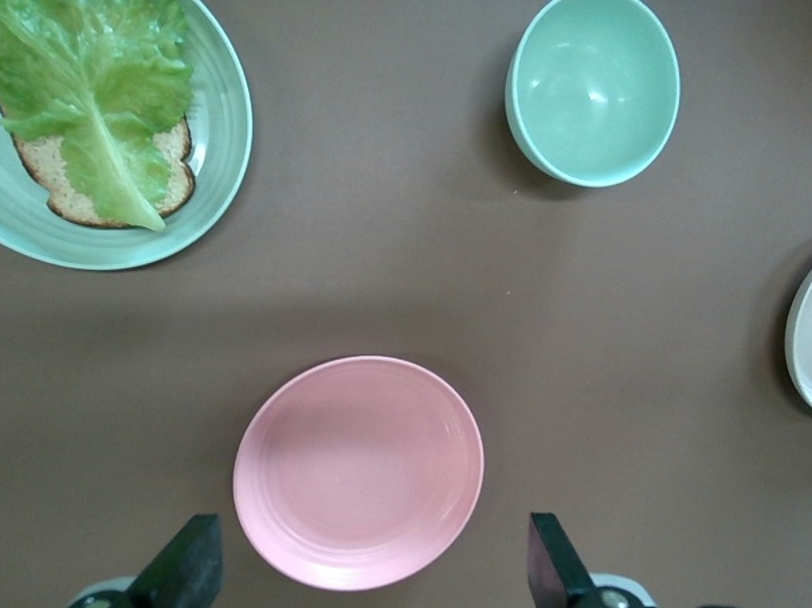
<question>I want to add a text label beside the lettuce leaf on its side away from the gripper. Should it go to the right or left of the lettuce leaf?</question>
<answer>Left</answer>
<question>Which side of the lettuce leaf is its far side from the gripper, left or right, as the camera sees it?</question>
<answer>Left</answer>
